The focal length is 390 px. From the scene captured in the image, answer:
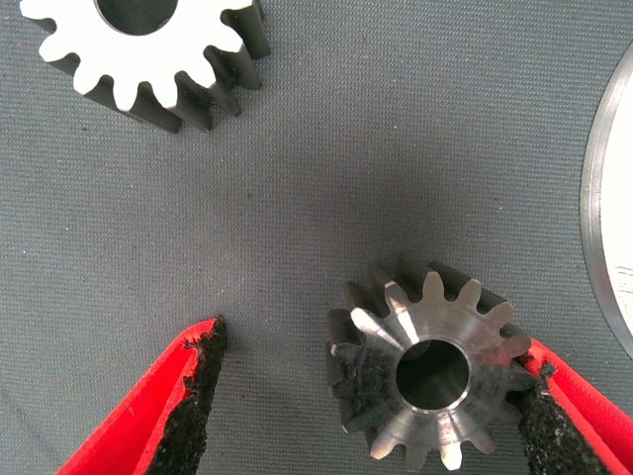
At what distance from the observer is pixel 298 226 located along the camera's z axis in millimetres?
96

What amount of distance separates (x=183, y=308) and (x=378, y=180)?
2.32 inches

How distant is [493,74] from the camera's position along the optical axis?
0.093 m

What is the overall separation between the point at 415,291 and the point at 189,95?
60mm

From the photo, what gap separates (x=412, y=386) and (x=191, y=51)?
0.256 ft

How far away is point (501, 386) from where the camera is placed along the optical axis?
7.6 cm

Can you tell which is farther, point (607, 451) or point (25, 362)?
point (25, 362)

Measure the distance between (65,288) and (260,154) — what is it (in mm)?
60

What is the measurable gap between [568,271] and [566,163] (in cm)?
2.7

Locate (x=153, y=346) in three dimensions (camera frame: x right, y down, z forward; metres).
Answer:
(-0.044, 0.027, 0.099)

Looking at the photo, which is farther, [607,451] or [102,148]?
[102,148]

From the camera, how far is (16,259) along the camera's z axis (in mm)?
96

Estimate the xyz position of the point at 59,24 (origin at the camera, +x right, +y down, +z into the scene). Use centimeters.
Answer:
(-4.7, -3.9, 6.8)

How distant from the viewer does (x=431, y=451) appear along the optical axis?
10.2 centimetres

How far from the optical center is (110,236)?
0.096 metres

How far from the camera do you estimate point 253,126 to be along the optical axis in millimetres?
94

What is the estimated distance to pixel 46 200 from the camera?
9.5cm

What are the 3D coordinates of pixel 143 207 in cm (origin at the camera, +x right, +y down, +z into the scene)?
(-4.5, -0.8, 9.5)

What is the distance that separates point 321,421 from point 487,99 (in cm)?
9.2

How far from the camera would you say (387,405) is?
0.075m
